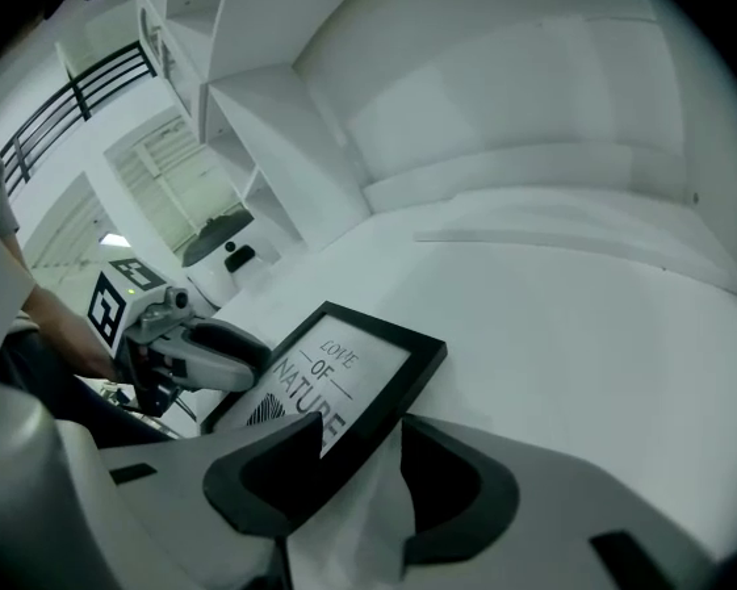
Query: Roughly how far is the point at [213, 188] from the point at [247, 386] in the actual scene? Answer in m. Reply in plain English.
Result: Measured point to point, the point at [213, 188] and the point at [247, 386] are 5.141 meters apart.
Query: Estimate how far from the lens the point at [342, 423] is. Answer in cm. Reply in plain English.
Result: The distance from the camera to the point at [342, 423] is 11.3 centimeters.
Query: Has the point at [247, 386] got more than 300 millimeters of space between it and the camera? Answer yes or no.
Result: no
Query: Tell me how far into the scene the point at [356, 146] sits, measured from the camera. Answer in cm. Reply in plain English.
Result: In camera coordinates, the point at [356, 146] has a depth of 49.9 centimeters.
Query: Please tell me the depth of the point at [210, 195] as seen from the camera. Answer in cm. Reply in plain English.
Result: The point at [210, 195] has a depth from the camera of 351.7 centimeters.
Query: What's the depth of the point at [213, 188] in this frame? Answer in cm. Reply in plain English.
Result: Relative to the camera, the point at [213, 188] sits at a depth of 337.3 centimeters.
